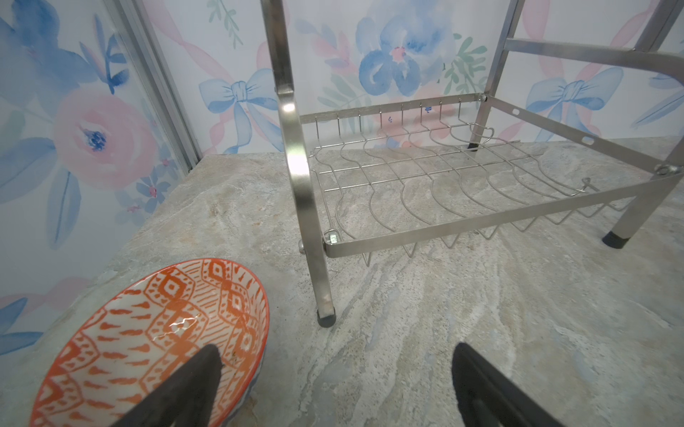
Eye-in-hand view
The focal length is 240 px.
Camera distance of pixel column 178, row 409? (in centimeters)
6.9 cm
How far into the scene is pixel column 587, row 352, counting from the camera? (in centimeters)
17.7 cm
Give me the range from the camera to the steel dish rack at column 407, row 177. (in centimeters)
36.0 cm
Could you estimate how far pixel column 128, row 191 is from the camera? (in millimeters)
355 mm
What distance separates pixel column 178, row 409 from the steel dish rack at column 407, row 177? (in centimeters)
34.6 cm
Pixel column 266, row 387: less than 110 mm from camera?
no
